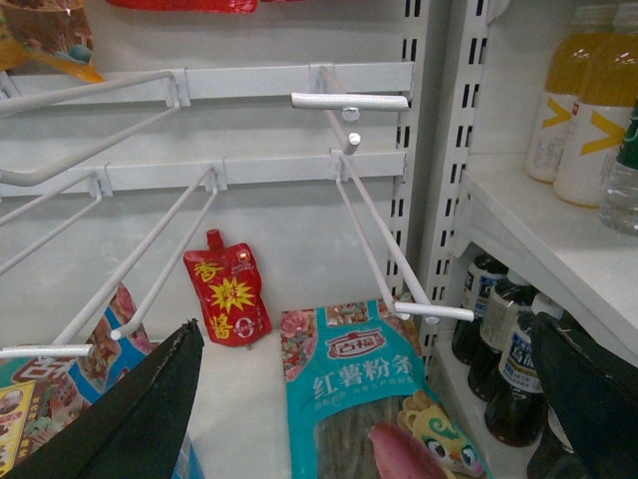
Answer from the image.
Query: Teleop here, how wide is the red pouch near (224, 274) so I can set the jaws?
A) 15 centimetres B) 9 centimetres
Result: B)
Query: From this vantage point, how far off is the teal noodle packet near (364, 404)?
A) 44 centimetres B) 28 centimetres
Result: A)
Query: How much is the distance from the teal noodle packet near (364, 404) to the red pouch near (224, 274)?
A) 25 centimetres B) 57 centimetres C) 38 centimetres
Result: A)
